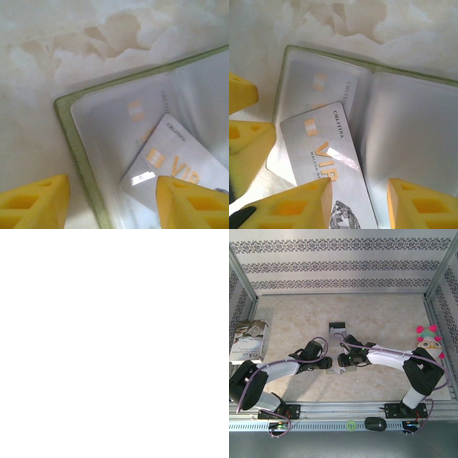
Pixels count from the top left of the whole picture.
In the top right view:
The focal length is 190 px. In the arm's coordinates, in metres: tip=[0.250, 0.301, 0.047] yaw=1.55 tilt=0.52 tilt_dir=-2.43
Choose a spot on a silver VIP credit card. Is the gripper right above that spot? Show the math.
Silver VIP credit card: pixel (325, 153)
Where the gripper would land: (379, 165)
Error right in the image ≈ -0.035 m
Error up in the image ≈ 0.008 m
Image right, in the arm's axes = (cos(yaw), sin(yaw)) = (cos(1.55), sin(1.55)) = (0.021, 1.000)
Image up, in the arm's axes = (-sin(yaw), cos(yaw)) = (-1.000, 0.021)
Move = error right × image right + error up × image up = -0.035 × (0.021, 1.000) + 0.008 × (-1.000, 0.021) = (-0.009, -0.035) m
Target = tip + move = (0.250, 0.301) + (-0.009, -0.035) = (0.241, 0.266) m
Distance to move = √((-0.009)² + (-0.035)²) = 0.036 m
Lined up (within 0.02 m)? 0.036 ≥ 0.02, so no
